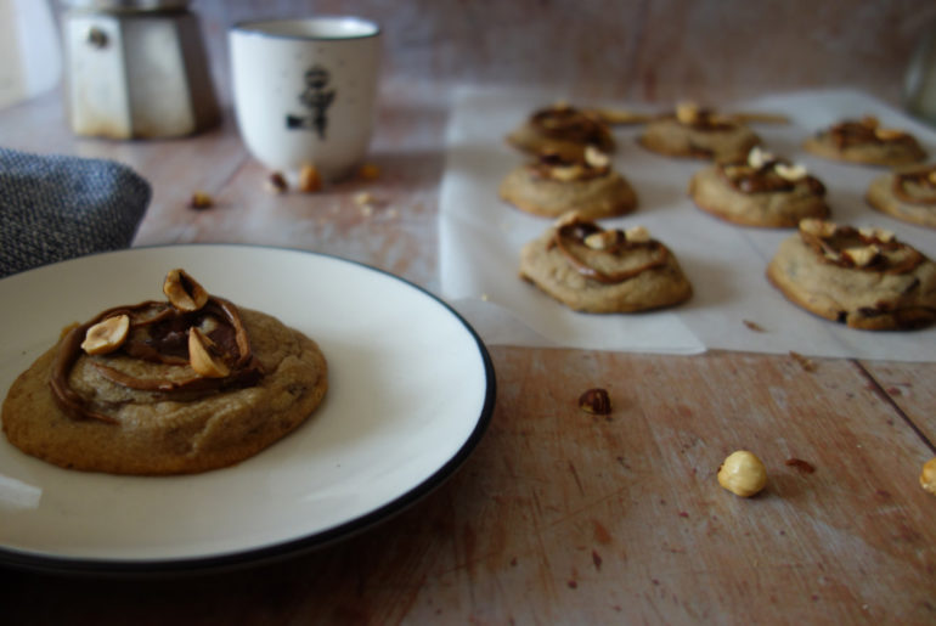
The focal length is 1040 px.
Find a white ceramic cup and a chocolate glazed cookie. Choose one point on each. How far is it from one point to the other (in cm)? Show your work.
White ceramic cup: pixel (306, 91), depth ≈ 51.8 cm
Chocolate glazed cookie: pixel (603, 268), depth ≈ 44.0 cm
Offset in the image plane ≈ 16.5 cm
Depth offset = 51.8 - 44.0 = 7.8 cm
Total distance = √(offset in the image plane² + depth offset²) = √(16.5² + 7.8²) = 18.3 cm
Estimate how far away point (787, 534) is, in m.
0.322
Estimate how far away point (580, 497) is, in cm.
33.0
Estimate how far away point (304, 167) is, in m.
0.538
